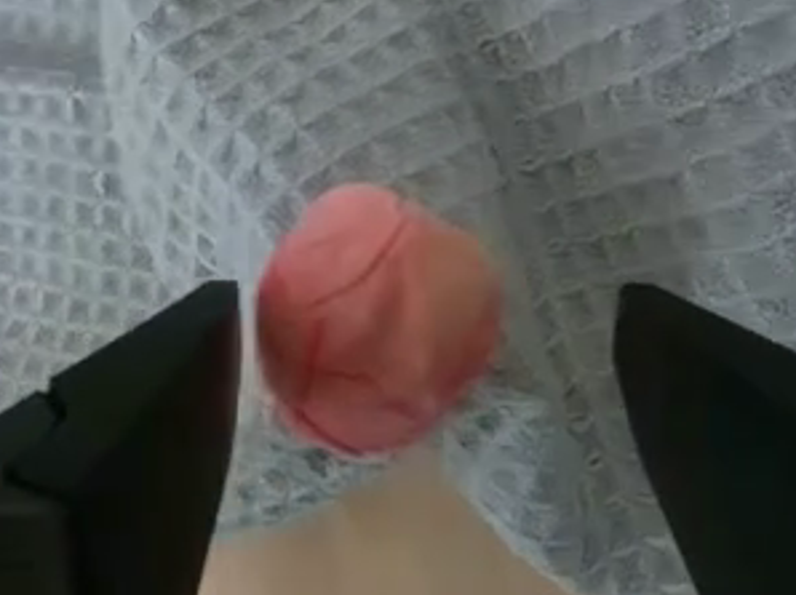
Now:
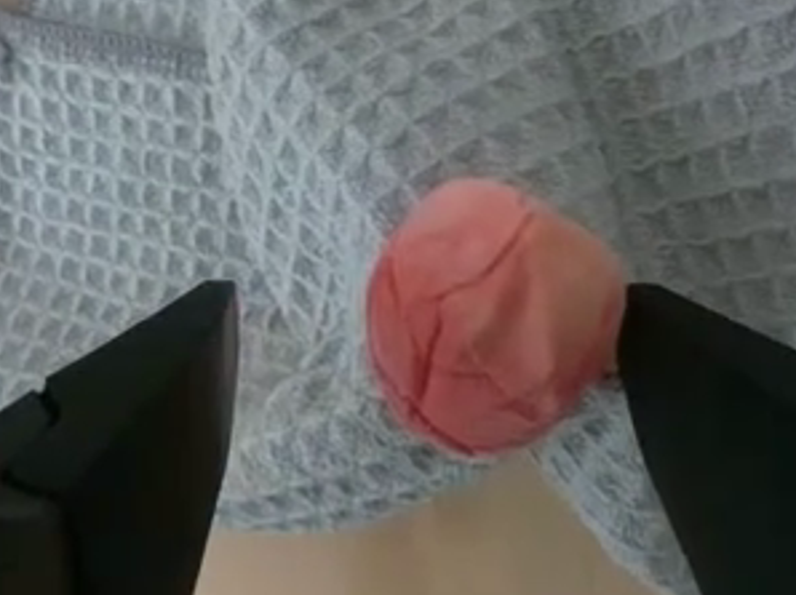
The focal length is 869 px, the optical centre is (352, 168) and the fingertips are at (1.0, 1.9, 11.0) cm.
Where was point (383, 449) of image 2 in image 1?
[278, 454]
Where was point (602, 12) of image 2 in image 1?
[488, 16]
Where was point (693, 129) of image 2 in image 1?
[575, 129]
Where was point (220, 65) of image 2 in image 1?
[116, 75]
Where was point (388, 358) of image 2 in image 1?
[275, 364]
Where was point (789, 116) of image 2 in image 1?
[660, 114]
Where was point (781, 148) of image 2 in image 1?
[655, 145]
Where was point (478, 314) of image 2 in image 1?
[356, 318]
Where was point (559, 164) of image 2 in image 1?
[446, 166]
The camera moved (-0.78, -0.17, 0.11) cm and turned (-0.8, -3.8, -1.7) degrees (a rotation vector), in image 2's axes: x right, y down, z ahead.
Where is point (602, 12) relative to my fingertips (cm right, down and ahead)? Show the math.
Same point in image 1: (488, 16)
Lens distortion: small
Corrected for the turn = (488, 16) rotated by (0.8, 3.8, 1.7) degrees = (553, 6)
Disparity in x = 553 - 602 = -49 px
Pixels from centre = 553 - 352 = 201 px
Depth = (focal length × move right - pixels from centre × move ahead) / disparity = (869 × (-0.78) - 201 × 0.11) / (-49) = (-677.82 - 22.11) / (-49) = -699.93 / (-49) = 14.3 cm
Right of the camera = (x - centre x) × depth / focal length = (602 - 352) × 14.3 / 869 = 4.1 cm
Down from the camera = (y - centre y) × depth / focal length = (12 - 168) × 14.3 / 869 = -2.6 cm
From the fingertips = (right, down, depth) - fingertips = (4.1, -2.6, 14.3) - (1.0, 1.9, 11.0) = (3.1, -4.5, 3.3) cm
Would closing now pinch that exact spot? no
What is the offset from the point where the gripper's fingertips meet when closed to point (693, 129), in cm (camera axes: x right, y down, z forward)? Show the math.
Same point in image 1: (575, 129)
Lens distortion: small
Corrected for the turn = (575, 129) rotated by (0.8, 3.8, 1.7) degrees = (639, 124)
Disparity in x = 639 - 693 = -54 px
Pixels from centre = 639 - 352 = 287 px
Depth = (focal length × move right - pixels from centre × move ahead) / disparity = (869 × (-0.78) - 287 × 0.11) / (-54) = (-677.82 - 31.57) / (-54) = -709.39 / (-54) = 13.1 cm
Right of the camera = (x - centre x) × depth / focal length = (693 - 352) × 13.1 / 869 = 5.1 cm
Down from the camera = (y - centre y) × depth / focal length = (129 - 168) × 13.1 / 869 = -0.6 cm
From the fingertips = (right, down, depth) - fingertips = (5.1, -0.6, 13.1) - (1.0, 1.9, 11.0) = (4.1, -2.5, 2.1) cm
Would closing now pinch that exact spot? no
